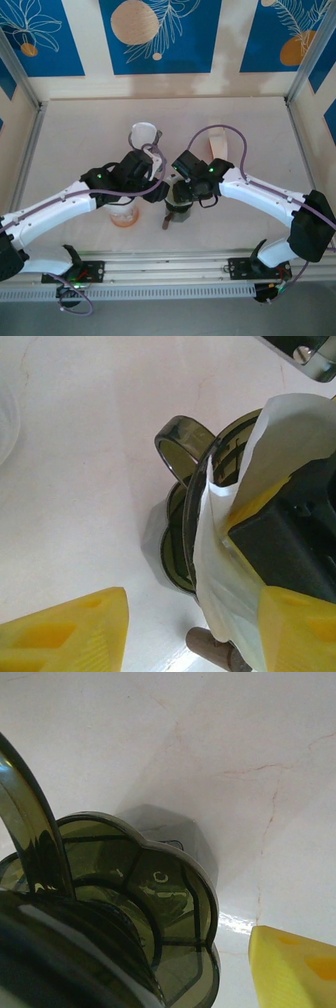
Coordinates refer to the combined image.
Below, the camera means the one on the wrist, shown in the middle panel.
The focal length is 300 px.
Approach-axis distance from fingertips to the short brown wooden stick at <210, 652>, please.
73 mm
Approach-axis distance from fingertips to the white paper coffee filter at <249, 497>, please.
45 mm
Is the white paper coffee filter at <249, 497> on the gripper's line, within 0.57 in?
no
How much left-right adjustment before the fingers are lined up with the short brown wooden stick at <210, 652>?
right 14 mm
